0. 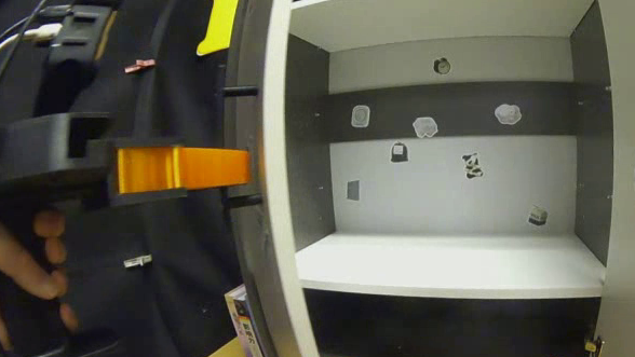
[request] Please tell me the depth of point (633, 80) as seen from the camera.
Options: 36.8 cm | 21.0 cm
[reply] 21.0 cm
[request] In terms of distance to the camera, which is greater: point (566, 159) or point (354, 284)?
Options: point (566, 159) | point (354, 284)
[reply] point (566, 159)
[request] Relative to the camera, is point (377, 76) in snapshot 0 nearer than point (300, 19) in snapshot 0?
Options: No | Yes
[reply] No
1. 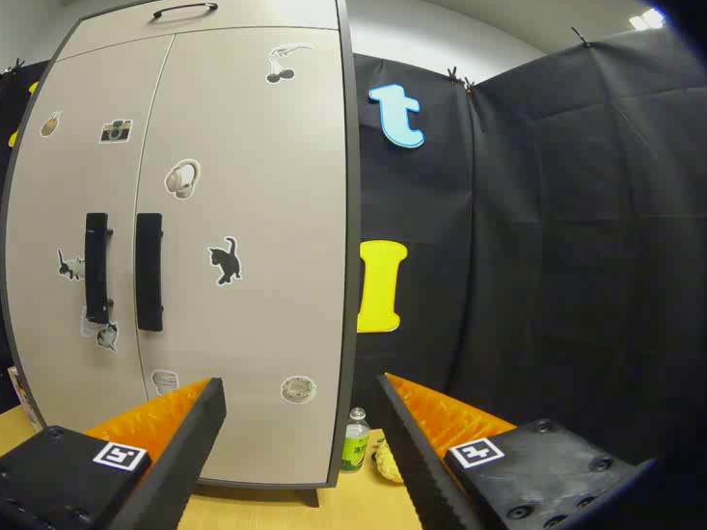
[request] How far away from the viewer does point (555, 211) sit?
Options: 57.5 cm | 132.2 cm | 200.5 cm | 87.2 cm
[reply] 87.2 cm
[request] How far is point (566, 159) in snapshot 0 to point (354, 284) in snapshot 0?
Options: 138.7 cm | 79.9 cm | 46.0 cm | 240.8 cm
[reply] 46.0 cm
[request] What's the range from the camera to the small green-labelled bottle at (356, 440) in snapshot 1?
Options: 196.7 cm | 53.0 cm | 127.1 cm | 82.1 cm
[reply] 53.0 cm
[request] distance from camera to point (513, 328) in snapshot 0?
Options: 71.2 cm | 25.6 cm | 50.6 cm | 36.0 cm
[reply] 50.6 cm
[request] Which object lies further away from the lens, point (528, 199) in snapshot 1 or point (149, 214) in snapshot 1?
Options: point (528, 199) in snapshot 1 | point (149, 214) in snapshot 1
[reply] point (528, 199) in snapshot 1
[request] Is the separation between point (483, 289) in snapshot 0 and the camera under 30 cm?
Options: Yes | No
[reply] No
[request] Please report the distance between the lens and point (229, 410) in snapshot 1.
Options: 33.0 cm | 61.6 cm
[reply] 33.0 cm
